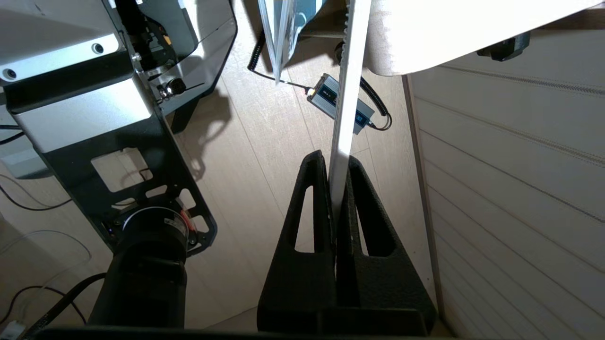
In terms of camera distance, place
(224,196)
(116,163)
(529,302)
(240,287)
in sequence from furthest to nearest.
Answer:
(240,287) > (224,196) > (529,302) > (116,163)

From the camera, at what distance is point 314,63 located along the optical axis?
3.308 ft

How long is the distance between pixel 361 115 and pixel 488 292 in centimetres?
76.1

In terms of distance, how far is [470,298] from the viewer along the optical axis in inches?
47.99

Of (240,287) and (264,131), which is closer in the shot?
(264,131)

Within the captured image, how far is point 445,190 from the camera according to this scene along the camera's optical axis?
3.605ft

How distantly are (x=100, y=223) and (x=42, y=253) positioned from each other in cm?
88.9

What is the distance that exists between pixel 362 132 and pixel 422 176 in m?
0.325

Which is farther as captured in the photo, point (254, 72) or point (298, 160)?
point (298, 160)

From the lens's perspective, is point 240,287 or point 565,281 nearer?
point 565,281

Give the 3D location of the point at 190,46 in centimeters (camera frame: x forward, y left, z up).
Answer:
(66.3, 24.9, 26.8)

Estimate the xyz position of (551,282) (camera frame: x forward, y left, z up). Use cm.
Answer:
(73.7, -60.0, -27.4)

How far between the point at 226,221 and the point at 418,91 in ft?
2.689

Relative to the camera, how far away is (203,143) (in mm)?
1003

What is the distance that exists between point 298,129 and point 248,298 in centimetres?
76.5

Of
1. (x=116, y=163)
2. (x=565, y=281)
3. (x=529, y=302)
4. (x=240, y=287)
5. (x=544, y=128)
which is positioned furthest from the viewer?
(x=240, y=287)

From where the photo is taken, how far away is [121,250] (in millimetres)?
348

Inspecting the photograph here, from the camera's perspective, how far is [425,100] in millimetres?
1007

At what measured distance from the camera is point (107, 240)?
443 mm

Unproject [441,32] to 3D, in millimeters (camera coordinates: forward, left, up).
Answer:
(252, -113, 114)

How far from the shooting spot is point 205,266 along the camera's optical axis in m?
1.194

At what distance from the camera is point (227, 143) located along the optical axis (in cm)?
101.9

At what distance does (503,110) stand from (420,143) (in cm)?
46.3
